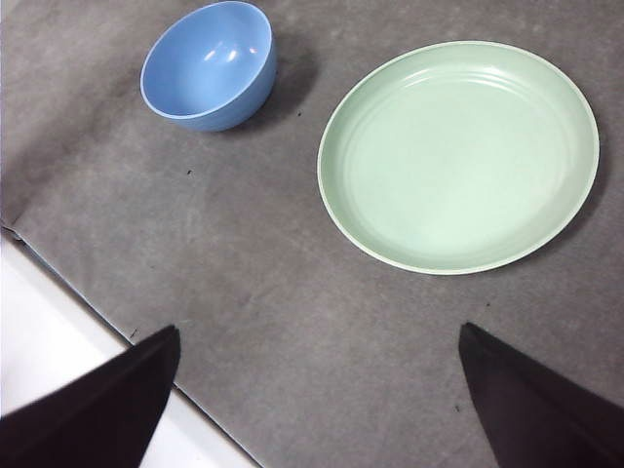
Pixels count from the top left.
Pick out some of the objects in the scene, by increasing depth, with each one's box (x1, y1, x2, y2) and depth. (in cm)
- light green plate: [318, 42, 599, 274], 34.7 cm
- blue bowl: [140, 1, 276, 131], 46.3 cm

